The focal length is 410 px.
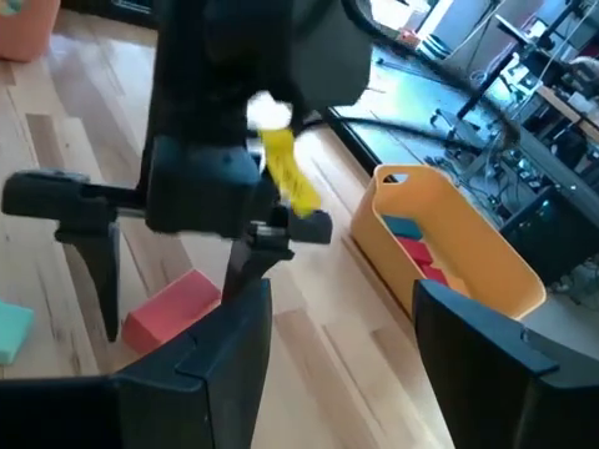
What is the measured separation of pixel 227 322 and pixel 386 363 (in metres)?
0.313

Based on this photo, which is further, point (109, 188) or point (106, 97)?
point (106, 97)

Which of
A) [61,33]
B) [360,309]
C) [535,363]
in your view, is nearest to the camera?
[535,363]

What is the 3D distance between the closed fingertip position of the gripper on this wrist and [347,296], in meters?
0.294

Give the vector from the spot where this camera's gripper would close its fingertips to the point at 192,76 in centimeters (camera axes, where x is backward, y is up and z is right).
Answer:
(-9.0, 9.1, -6.5)

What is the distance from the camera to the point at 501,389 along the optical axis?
0.213 feet

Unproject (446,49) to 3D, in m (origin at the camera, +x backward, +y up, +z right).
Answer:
(-4.469, 1.951, 1.632)

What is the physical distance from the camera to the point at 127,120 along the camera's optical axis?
16.52 inches

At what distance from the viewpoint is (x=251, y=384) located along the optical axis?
84 millimetres

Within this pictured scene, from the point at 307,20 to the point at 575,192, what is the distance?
9.013 ft

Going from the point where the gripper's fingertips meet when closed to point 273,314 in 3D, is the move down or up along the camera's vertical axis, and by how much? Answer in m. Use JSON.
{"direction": "down", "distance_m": 0.056}

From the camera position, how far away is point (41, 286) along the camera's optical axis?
26.5 cm

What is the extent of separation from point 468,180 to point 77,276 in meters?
3.258

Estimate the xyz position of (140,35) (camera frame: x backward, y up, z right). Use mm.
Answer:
(-552, 256, -215)

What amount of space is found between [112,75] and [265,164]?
355mm

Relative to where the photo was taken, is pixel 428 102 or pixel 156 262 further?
pixel 428 102

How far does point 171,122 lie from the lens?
0.201 meters

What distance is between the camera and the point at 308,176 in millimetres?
511

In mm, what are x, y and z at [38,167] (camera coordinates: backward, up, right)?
(-327, 45, -209)

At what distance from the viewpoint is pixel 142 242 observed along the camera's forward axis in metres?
0.326

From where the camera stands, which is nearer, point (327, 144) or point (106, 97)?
point (106, 97)

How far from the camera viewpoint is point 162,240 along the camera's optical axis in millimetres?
337

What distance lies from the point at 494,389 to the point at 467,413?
13 millimetres

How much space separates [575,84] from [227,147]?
3.300m

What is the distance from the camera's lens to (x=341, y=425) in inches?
11.72

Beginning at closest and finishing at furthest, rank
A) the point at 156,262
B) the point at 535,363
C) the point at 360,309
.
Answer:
the point at 535,363 → the point at 156,262 → the point at 360,309

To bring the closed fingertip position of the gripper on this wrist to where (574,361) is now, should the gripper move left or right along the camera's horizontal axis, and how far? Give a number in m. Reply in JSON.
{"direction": "right", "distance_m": 0.030}
